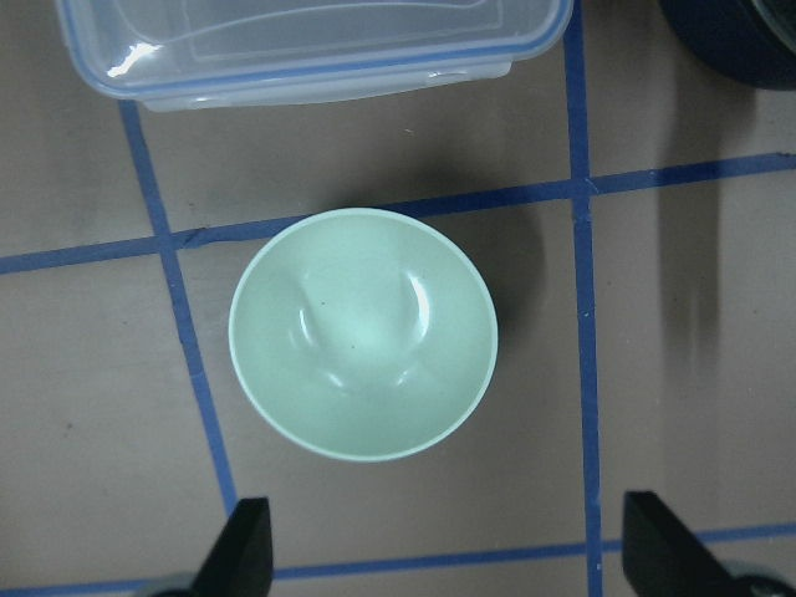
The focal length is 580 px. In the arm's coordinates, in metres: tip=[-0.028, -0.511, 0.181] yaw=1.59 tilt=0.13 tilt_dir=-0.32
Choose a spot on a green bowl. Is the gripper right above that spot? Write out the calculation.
Green bowl: pixel (363, 322)
Spot straight below the gripper: (435, 328)
Gap right in the image ≈ -0.041 m
Gap up in the image ≈ 0.002 m
Image right, in the arm's axes = (cos(yaw), sin(yaw)) = (cos(1.59), sin(1.59)) = (-0.019, 1.000)
Image up, in the arm's axes = (-sin(yaw), cos(yaw)) = (-1.000, -0.019)
Move = gap right × image right + gap up × image up = -0.041 × (-0.019, 1.000) + 0.002 × (-1.000, -0.019) = (-0.001, -0.041) m
Goal = tip + move = (-0.028, -0.511) + (-0.001, -0.041) = (-0.029, -0.552) m
Length of the move = √((-0.001)² + (-0.041)²) = 0.041 m
Lined up (within 0.02 m)? 0.041 ≥ 0.02, so no
